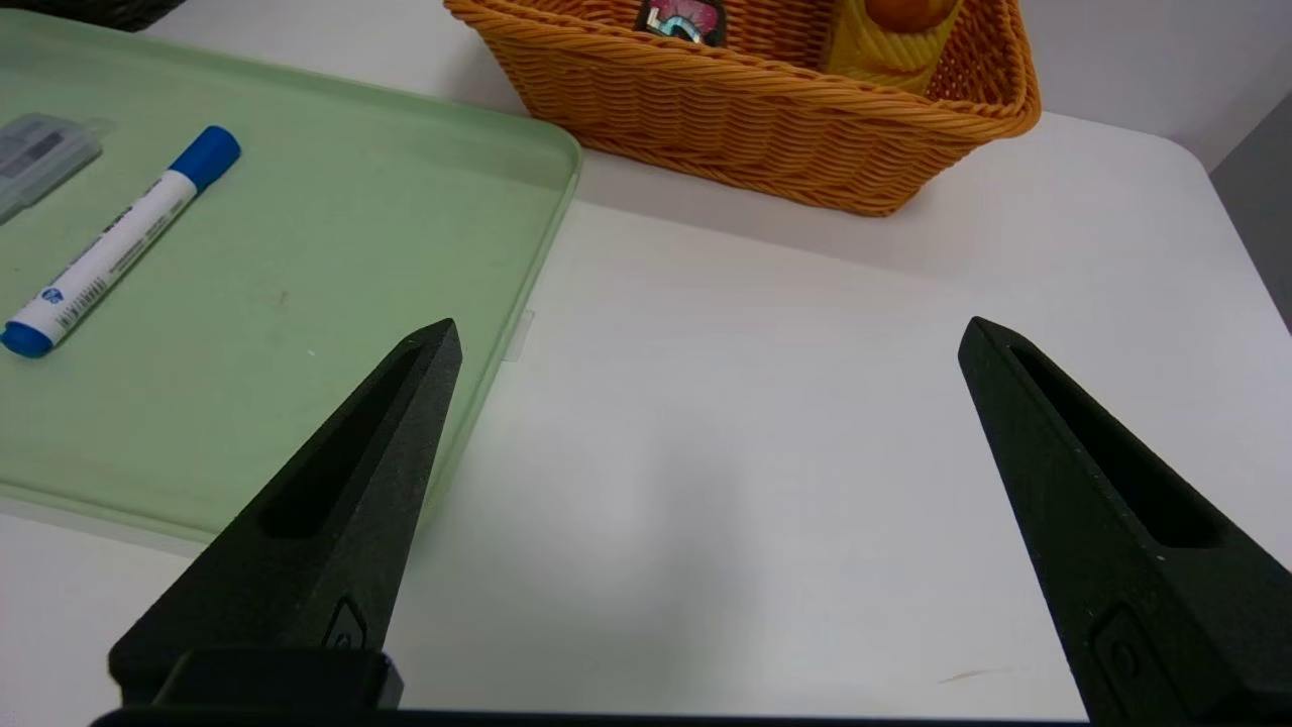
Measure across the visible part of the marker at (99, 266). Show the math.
Actual span ≈ 14.2 cm
Edge pixels: (14, 350), (233, 137)
Apparent span = sqrt((233 - 14)^2 + (350 - 137)^2) = 305 px
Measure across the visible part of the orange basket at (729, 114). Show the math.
Actual span ≈ 26.0 cm
Edge pixels: (528, 107), (1040, 107)
Apparent span = 1040 - 528 = 512 px
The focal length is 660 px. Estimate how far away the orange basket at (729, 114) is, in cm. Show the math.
Depth = focal length * actual span / apparent span = 660 * 26.0 / 512 = 33.5 cm
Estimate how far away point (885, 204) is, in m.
0.36
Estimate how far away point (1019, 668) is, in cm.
23.4
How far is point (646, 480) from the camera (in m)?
0.26
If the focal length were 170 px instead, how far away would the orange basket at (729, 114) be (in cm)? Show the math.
Depth = focal length * actual span / apparent span = 170 * 26.0 / 512 = 8.6 cm
